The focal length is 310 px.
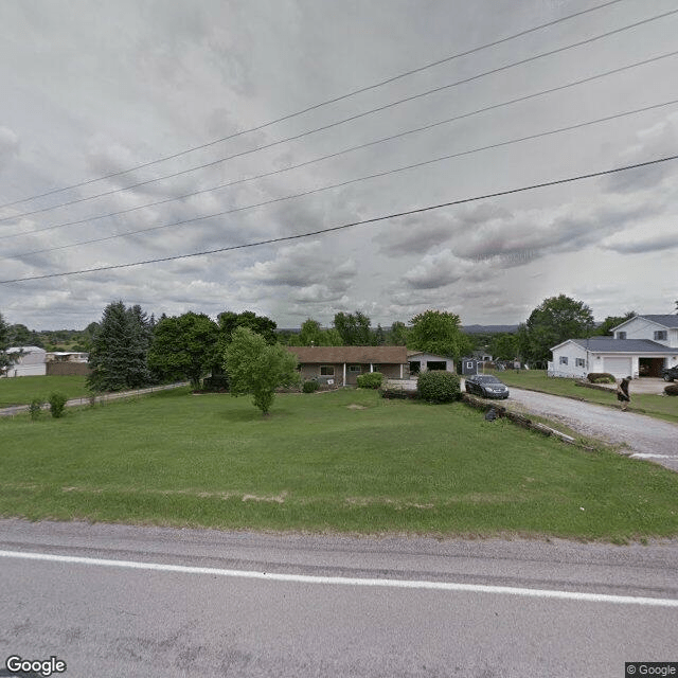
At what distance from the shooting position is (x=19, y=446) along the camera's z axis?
10.7m

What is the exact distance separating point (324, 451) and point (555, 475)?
18.5ft

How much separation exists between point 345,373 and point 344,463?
2730 cm

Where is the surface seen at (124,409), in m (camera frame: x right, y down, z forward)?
(-16.70, 5.48, 23.92)

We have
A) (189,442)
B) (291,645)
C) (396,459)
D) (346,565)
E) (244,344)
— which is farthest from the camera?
(244,344)

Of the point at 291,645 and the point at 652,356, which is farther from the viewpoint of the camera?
the point at 652,356

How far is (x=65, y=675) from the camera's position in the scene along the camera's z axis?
272 centimetres

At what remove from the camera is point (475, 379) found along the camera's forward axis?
22.8 meters

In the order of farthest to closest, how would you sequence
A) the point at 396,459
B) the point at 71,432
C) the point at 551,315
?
the point at 551,315 → the point at 71,432 → the point at 396,459

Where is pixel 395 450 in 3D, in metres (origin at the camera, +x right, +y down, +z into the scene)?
(1.61, 3.18, 8.73)

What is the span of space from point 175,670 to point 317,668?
1255mm

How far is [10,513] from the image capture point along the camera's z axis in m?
5.65

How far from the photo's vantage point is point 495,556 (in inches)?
162

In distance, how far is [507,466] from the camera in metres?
7.38

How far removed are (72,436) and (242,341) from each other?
908 cm

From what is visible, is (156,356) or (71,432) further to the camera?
(156,356)

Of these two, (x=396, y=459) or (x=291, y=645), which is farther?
(x=396, y=459)

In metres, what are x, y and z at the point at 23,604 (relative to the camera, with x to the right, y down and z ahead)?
(-3.57, 3.01, 3.48)

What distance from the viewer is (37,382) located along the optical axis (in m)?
49.1

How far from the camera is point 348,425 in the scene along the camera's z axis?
1401 cm

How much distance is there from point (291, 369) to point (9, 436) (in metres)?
13.5

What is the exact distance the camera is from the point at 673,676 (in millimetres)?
2635

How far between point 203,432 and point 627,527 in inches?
512
